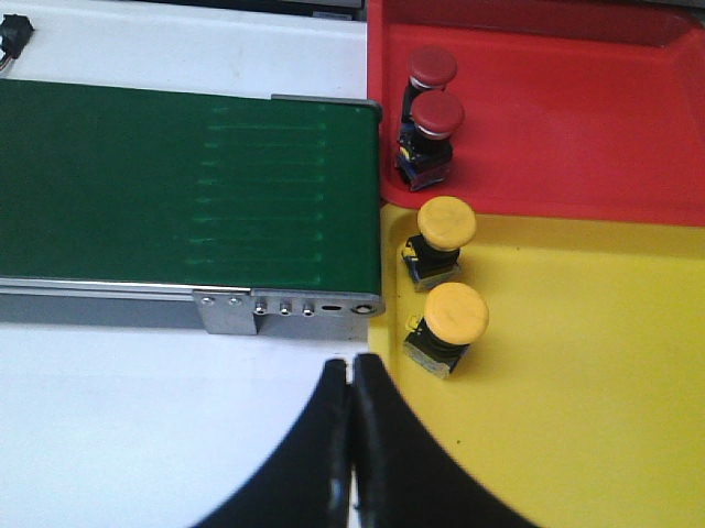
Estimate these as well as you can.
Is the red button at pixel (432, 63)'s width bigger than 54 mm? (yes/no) No
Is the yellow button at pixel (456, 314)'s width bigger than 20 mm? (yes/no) Yes
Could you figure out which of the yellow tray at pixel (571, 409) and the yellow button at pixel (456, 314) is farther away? The yellow tray
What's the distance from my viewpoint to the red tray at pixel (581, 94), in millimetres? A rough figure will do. 508 mm
